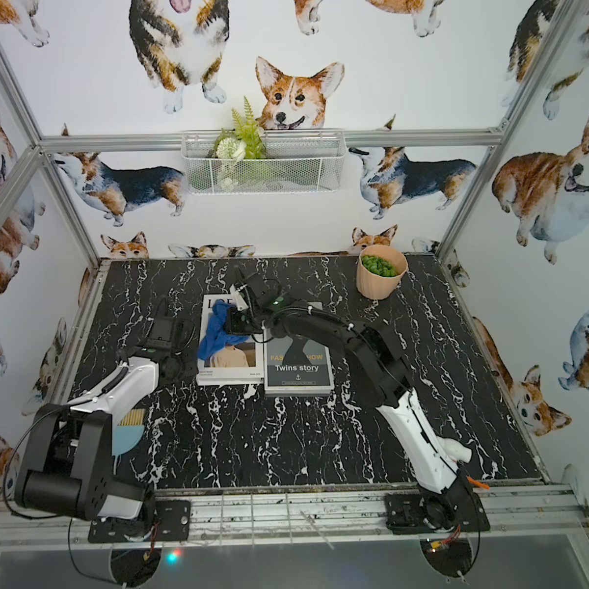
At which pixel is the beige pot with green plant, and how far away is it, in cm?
(381, 269), 105.3 cm
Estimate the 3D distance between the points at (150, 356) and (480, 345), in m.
0.955
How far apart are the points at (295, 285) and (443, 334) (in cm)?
45.1
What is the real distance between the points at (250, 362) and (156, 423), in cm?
27.0
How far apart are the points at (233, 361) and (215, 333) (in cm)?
9.1
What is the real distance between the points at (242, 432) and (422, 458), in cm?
39.9
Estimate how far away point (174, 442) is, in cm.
85.9
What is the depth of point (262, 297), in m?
0.826
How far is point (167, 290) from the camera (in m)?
1.162
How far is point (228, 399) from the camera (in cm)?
92.4
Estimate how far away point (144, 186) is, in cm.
106.6
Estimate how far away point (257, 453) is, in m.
0.840
